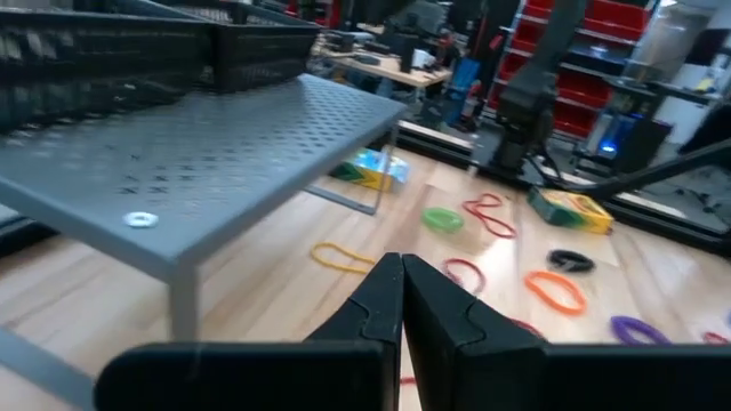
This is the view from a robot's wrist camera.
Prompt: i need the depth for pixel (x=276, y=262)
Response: Approx. 34.3 cm

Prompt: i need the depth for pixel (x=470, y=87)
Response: Approx. 340.3 cm

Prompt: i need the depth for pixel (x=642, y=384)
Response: Approx. 3.6 cm

